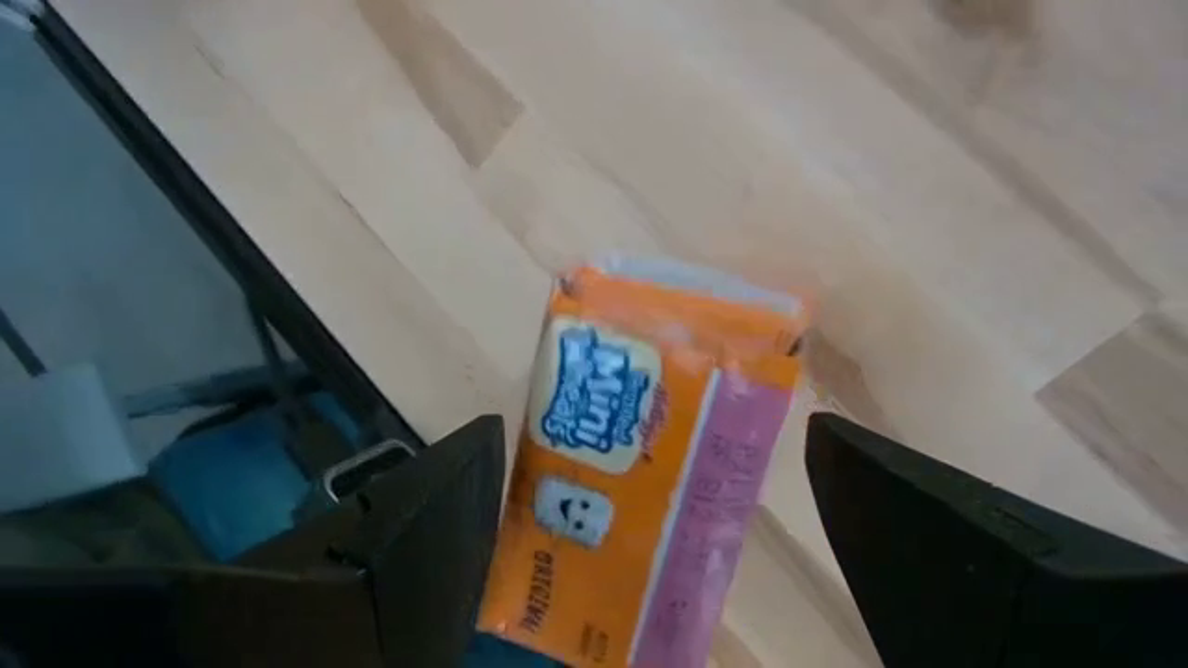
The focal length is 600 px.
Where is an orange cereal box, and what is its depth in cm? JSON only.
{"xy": [643, 488], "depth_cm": 9.7}
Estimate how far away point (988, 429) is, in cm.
19.1
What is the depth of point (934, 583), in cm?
7.1
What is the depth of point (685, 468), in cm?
9.4
